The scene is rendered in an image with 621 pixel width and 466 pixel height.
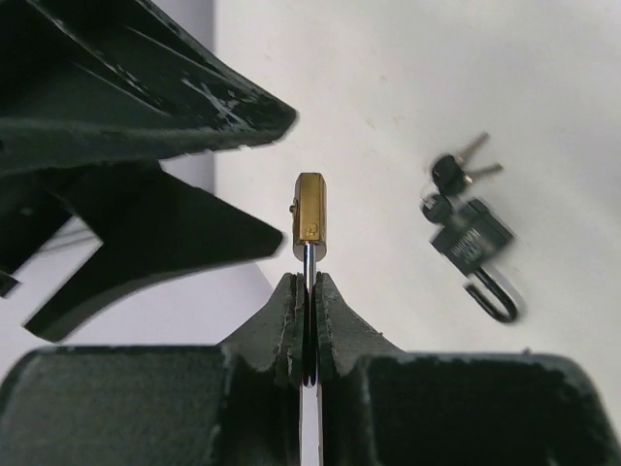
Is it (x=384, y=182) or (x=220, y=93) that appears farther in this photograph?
(x=384, y=182)

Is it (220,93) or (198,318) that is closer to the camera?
(220,93)

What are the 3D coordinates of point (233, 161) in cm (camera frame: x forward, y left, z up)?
(77.3, 15.8, 15.3)

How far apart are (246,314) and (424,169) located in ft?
1.76

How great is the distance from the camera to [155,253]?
188 mm

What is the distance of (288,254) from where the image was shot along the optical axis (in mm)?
694

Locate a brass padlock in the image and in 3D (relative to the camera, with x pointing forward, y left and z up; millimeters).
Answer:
[310,216], at (135, 0, 7)

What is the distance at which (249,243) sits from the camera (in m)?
0.20

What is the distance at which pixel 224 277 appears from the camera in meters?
0.85

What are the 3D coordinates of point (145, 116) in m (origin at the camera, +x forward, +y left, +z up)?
(0.111, 0.049, 0.036)

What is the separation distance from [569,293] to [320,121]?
0.33 m

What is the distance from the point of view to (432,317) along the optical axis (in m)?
0.43

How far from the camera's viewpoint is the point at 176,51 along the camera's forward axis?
12.3 cm

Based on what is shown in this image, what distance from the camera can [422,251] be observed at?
41.2cm

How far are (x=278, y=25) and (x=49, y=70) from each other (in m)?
0.45

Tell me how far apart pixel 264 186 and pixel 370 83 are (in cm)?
33.1

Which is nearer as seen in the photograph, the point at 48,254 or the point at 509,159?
the point at 509,159

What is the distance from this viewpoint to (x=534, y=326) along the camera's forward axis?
0.33 metres
